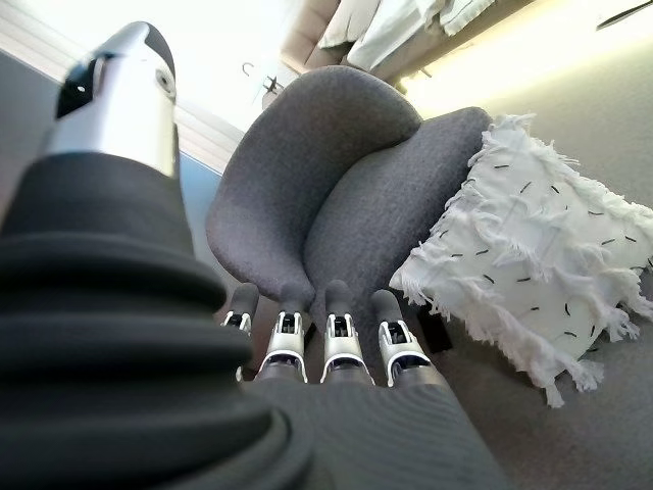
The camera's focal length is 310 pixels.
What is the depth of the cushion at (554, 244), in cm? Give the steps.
Physical size ≈ 36.9 cm
Edges: (483, 341), (600, 183)
Size in the image = √((600 - 483)² + (341 - 183)²) = 197 px
Distance from the camera = focal length · physical size / size in the image = 310 · 36.9 / 197 = 58.1 cm
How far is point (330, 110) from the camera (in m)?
1.02
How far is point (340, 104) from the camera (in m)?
0.96
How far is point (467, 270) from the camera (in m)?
0.59
